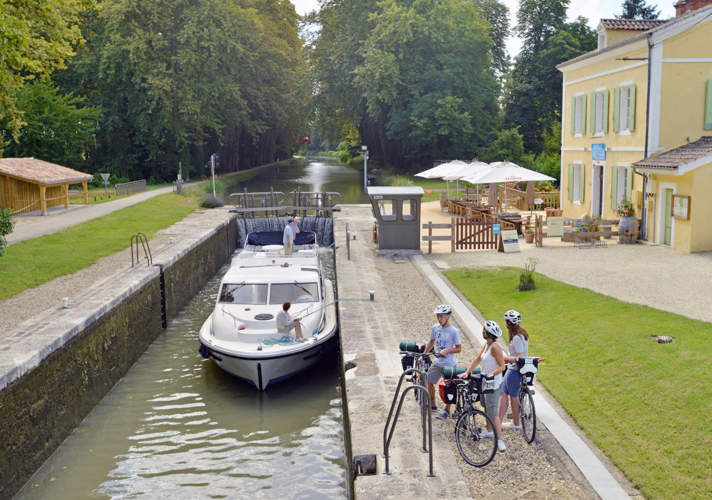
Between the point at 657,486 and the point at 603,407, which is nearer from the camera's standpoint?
the point at 657,486

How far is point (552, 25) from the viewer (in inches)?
2416

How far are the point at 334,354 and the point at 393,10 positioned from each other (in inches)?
1722

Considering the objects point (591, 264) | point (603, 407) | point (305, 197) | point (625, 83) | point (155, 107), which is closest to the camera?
point (603, 407)

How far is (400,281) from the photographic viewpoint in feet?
61.4

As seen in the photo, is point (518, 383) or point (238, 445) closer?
point (518, 383)

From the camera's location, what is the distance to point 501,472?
24.9 ft

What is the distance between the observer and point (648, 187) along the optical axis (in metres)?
23.0

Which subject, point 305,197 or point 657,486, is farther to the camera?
point 305,197

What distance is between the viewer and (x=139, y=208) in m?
34.2

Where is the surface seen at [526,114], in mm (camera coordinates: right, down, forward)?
(14895, -11787, 59719)

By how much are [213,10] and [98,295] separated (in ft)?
132

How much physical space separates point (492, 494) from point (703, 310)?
848 centimetres

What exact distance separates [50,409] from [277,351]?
396 cm

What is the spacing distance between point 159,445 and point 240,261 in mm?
6895

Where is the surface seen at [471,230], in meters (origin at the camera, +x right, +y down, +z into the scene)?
(4.09, -0.68, 24.12)

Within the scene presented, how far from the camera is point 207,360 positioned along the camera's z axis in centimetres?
1554

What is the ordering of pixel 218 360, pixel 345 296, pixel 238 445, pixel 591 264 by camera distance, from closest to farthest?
pixel 238 445 < pixel 218 360 < pixel 345 296 < pixel 591 264

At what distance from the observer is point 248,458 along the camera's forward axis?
1076 centimetres

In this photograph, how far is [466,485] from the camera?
7207mm

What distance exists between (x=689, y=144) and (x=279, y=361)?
16.9m

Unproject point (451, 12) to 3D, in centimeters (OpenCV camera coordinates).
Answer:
(786, -1944, 5609)

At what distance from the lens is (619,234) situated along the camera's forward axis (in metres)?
23.3
